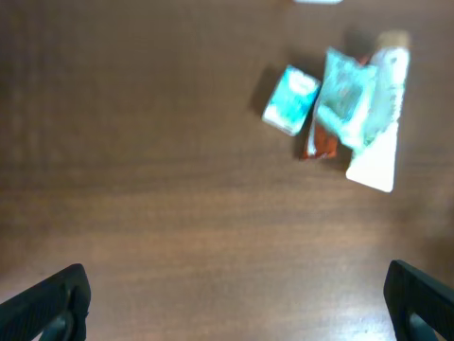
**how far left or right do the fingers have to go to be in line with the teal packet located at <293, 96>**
72 mm to the right

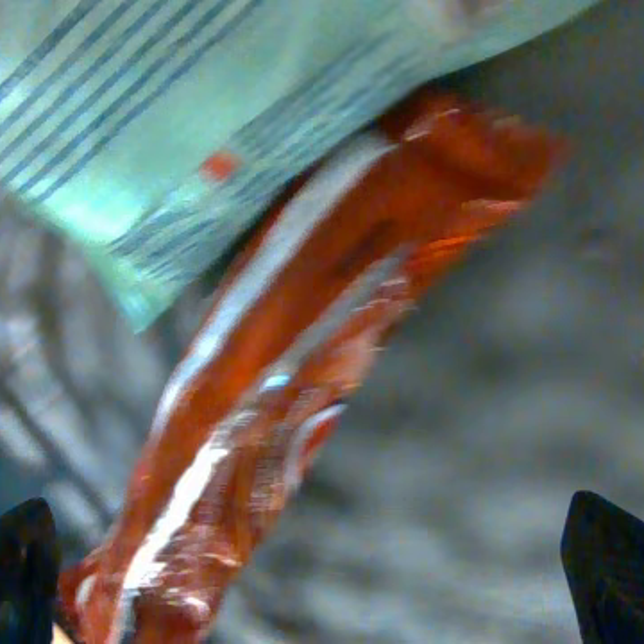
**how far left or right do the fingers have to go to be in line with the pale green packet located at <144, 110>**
30 mm to the left

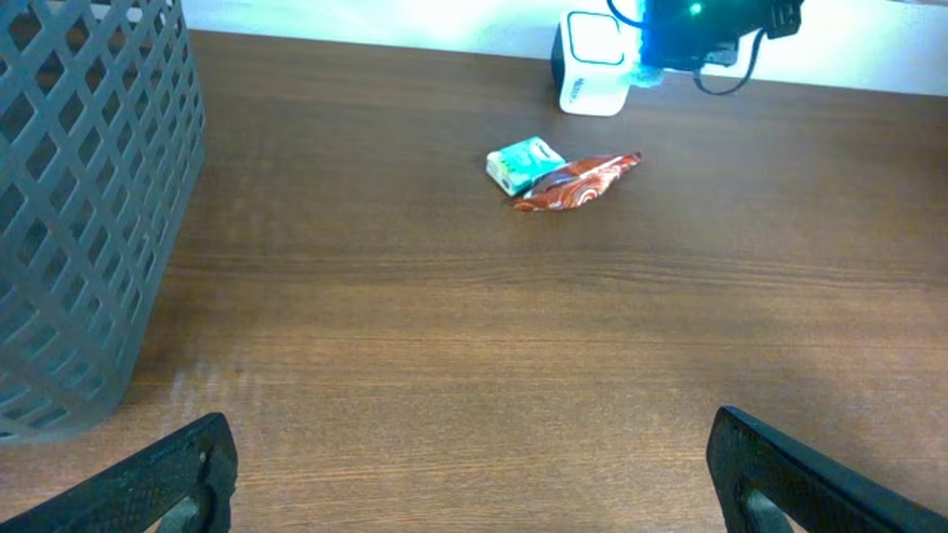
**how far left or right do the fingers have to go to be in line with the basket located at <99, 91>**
218 mm to the left

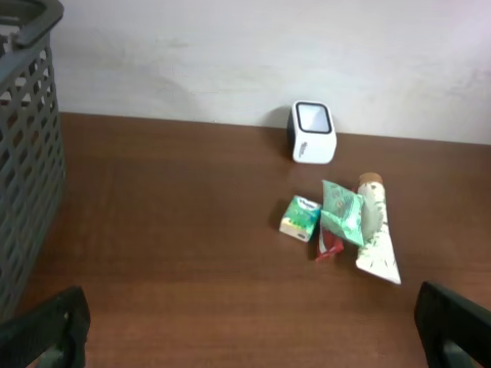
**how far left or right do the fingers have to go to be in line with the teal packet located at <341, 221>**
132 mm to the right

